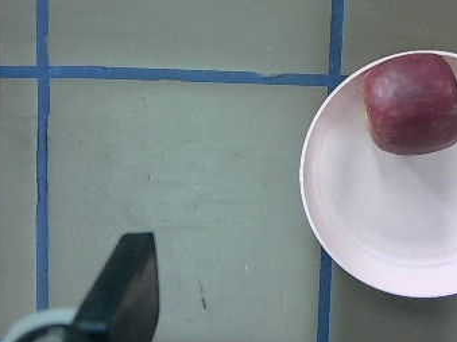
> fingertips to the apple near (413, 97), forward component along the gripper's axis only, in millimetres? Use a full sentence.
Measured along the approach axis, the fingertips are short of the apple near (413, 97) by 290 mm.
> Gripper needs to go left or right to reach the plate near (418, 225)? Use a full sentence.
The plate near (418, 225) is positioned to the gripper's right.
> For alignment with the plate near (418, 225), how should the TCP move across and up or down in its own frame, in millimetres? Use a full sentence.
The in-plane displacement from the gripper axis to the plate near (418, 225) amounts to 79 mm right and 143 mm down.
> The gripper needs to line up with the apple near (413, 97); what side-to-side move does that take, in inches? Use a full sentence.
The left/right displacement of the apple near (413, 97) relative to the tool tip is 2.5 in right.
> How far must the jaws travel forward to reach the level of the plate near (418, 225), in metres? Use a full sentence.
Along the tool axis, the plate near (418, 225) sits beyond the tool tip by 0.344 m.
